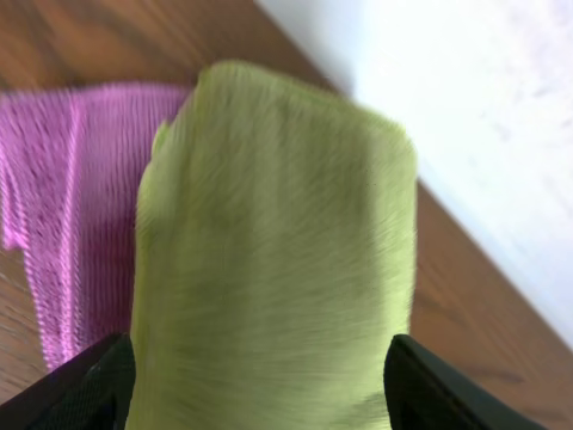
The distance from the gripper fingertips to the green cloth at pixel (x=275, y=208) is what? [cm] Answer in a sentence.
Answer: The Euclidean distance from the gripper fingertips to the green cloth at pixel (x=275, y=208) is 7.4 centimeters.
